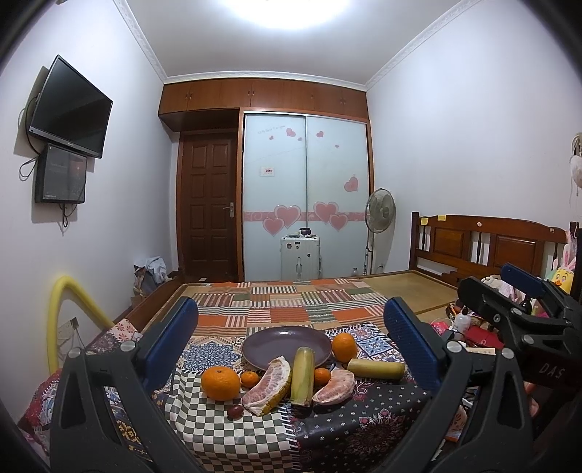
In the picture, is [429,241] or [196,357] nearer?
[196,357]

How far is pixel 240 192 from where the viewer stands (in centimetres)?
222.8

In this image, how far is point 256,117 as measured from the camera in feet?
7.256

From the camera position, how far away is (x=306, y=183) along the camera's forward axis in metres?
2.366

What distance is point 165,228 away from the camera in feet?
8.299

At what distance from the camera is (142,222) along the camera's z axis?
1876 millimetres

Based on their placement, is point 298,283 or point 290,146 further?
point 290,146

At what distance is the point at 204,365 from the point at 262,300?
0.849 meters

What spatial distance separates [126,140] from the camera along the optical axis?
4.667 ft

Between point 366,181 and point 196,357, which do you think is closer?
point 196,357

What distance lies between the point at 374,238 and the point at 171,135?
2886 millimetres

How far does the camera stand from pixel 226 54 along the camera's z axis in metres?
1.681

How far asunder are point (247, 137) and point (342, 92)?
1.309 m

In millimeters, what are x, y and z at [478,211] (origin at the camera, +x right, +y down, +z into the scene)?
(1196, -148, 1057)

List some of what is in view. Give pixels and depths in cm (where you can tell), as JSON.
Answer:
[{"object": "dark red date", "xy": [235, 411], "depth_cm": 24.6}, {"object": "patchwork mat", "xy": [291, 302], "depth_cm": 119.0}, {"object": "yellow pipe", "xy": [53, 315]}, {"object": "purple plate", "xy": [269, 344], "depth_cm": 46.3}, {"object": "suitcase", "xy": [300, 257], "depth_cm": 202.3}]

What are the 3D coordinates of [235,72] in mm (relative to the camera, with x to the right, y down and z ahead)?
(-648, -1890, 2043)

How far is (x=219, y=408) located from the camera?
26.0 centimetres

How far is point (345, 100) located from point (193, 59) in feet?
6.062
